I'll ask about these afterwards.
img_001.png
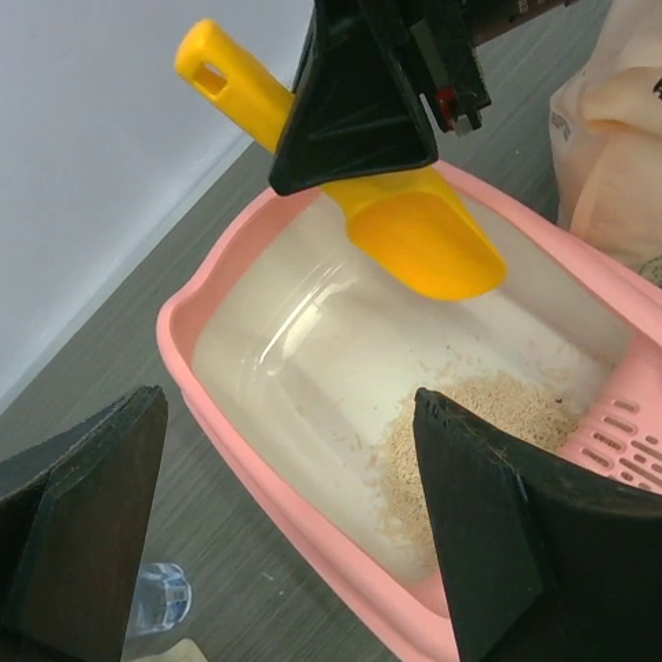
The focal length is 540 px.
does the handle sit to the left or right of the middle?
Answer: left
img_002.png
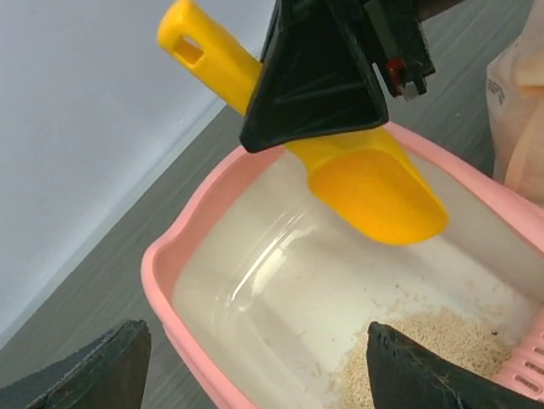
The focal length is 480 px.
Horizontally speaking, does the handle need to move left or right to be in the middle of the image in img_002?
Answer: right
